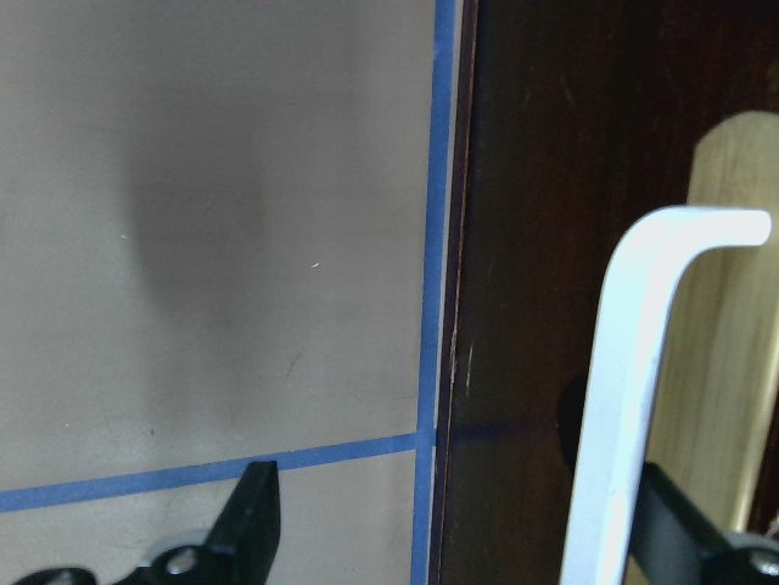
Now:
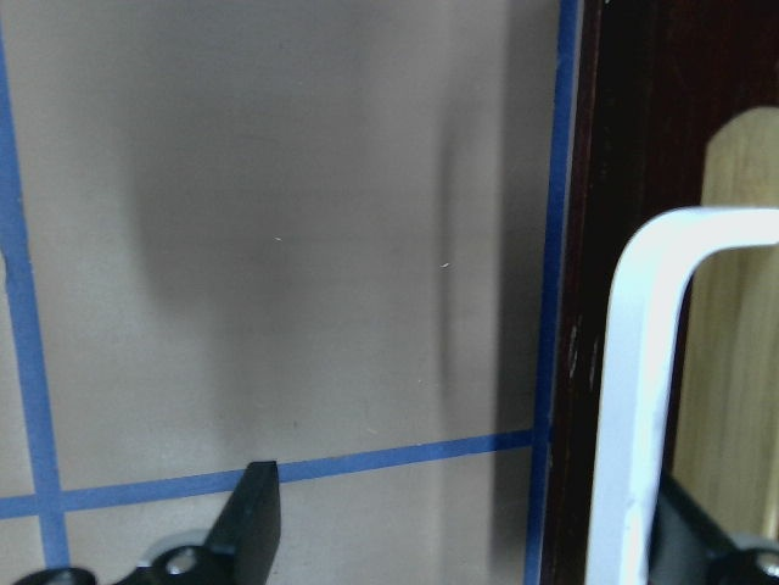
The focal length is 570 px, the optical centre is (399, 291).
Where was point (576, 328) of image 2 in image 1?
[456, 331]
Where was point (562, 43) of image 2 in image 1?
[440, 32]
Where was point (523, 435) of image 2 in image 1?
[406, 439]
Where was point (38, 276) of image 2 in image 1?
out of view
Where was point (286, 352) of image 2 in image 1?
[140, 356]
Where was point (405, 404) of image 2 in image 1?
[277, 408]
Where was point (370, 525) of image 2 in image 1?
hidden
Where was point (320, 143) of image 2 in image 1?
[170, 132]
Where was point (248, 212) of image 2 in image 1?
[89, 206]
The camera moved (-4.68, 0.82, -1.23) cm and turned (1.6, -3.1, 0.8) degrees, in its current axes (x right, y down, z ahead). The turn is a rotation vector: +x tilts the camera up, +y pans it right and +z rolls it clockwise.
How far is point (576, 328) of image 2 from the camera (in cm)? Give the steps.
In image 1: (456, 331)
Lens distortion: small
With the camera's turn undone = (456, 331) rotated by (-1.6, 3.1, -0.8) degrees = (488, 346)
Shift in x = 488 - 576 = -88 px
Pixels from centre = 488 - 399 = 89 px
Depth = (focal length * move right - pixels from centre * move ahead) / shift = (570 * (-4.68) - 89 * (-1.23)) / (-88) = (-2667.6 - (-109.47)) / (-88) = -2558.13 / (-88) = 29.1 cm
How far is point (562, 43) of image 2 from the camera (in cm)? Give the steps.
In image 1: (440, 32)
Lens distortion: small
With the camera's turn undone = (440, 32) rotated by (-1.6, 3.1, -0.8) degrees = (467, 49)
Shift in x = 467 - 562 = -95 px
Pixels from centre = 467 - 399 = 68 px
Depth = (focal length * move right - pixels from centre * move ahead) / shift = (570 * (-4.68) - 68 * (-1.23)) / (-95) = (-2667.6 - (-83.64)) / (-95) = -2583.96 / (-95) = 27.2 cm
